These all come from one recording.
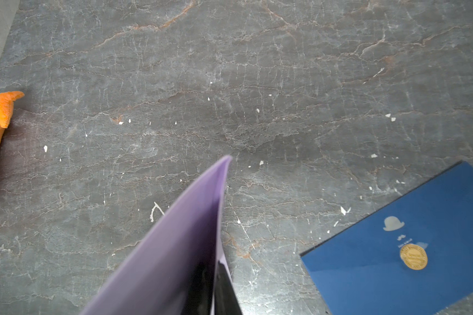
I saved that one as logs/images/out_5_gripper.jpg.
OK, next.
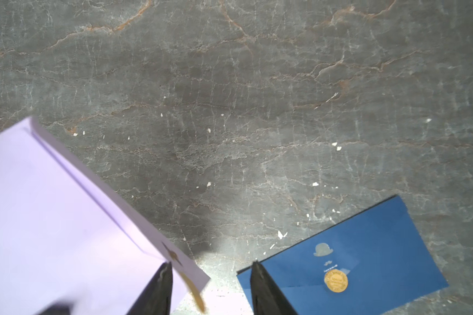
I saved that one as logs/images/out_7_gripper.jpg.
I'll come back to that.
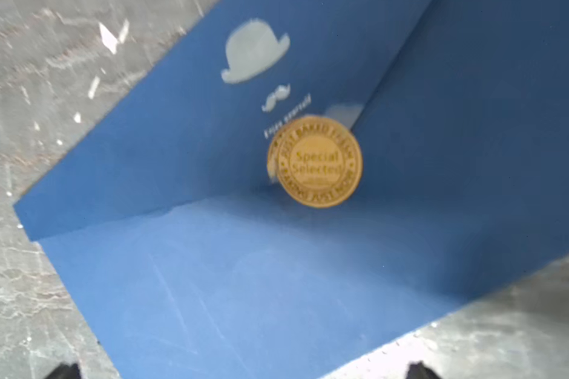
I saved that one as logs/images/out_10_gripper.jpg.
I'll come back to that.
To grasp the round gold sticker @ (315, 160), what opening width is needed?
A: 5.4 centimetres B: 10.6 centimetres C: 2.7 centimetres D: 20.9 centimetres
C
